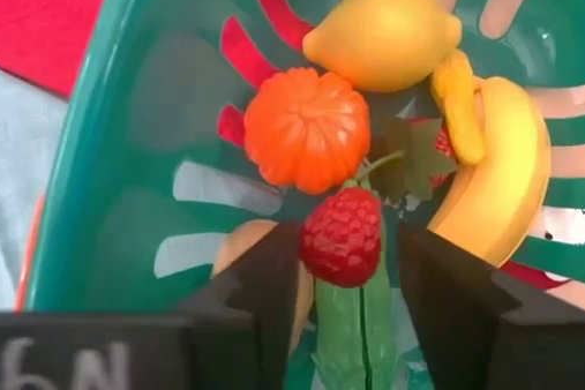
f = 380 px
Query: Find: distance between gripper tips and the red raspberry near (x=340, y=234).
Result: 1.2 cm
